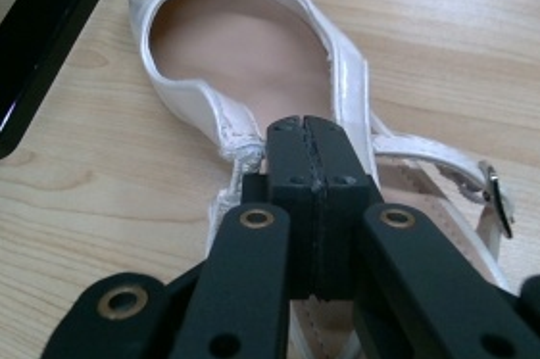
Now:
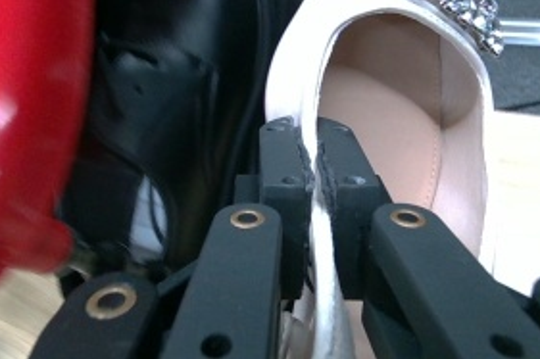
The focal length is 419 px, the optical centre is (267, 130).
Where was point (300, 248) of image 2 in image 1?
on the gripper
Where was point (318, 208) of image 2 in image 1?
moved
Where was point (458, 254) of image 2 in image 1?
on the gripper
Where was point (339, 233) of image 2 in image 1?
moved
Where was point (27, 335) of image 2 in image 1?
out of view
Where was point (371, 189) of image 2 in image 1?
on the gripper
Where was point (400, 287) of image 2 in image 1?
on the gripper
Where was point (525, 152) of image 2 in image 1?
out of view
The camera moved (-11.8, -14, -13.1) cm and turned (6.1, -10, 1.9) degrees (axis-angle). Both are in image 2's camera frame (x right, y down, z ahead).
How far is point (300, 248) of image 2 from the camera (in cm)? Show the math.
In image 1: it moves with the camera, so can't triangulate
Depth by eye ≈ 8.2 cm
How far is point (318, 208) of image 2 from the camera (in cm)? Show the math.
In image 1: it moved, so can't triangulate
Depth by eye ≈ 8.8 cm
